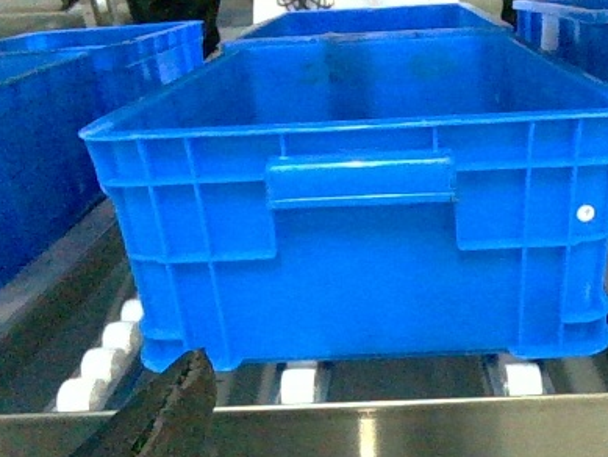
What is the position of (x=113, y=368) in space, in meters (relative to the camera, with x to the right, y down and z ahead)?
(-0.138, 0.103, 0.475)

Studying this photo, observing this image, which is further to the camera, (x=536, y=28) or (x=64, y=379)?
(x=536, y=28)

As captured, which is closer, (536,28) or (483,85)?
(483,85)

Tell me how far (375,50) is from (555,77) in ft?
0.991

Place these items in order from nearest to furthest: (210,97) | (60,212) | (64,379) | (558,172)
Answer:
1. (558,172)
2. (64,379)
3. (210,97)
4. (60,212)

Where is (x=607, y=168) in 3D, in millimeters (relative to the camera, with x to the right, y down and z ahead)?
(171, -34, 336)

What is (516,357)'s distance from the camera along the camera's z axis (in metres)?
0.394

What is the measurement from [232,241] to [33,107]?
14.67 inches

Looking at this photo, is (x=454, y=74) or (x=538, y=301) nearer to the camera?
(x=538, y=301)

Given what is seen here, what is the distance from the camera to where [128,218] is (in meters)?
0.382

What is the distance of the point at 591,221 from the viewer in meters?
0.352

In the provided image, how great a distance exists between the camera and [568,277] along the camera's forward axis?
14.33 inches

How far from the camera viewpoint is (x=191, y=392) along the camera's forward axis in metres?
0.093

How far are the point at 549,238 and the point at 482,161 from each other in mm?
64

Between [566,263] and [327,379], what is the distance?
0.569 feet

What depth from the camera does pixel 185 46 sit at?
109.0 cm

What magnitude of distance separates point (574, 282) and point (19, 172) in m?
0.500

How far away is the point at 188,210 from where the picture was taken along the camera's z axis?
37.3cm

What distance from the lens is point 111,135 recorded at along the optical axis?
362 millimetres

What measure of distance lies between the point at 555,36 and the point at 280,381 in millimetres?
699

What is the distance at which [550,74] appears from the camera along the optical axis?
19.15 inches

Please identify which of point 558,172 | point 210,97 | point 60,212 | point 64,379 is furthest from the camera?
point 60,212

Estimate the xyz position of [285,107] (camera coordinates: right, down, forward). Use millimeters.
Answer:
(-21, -146, 771)
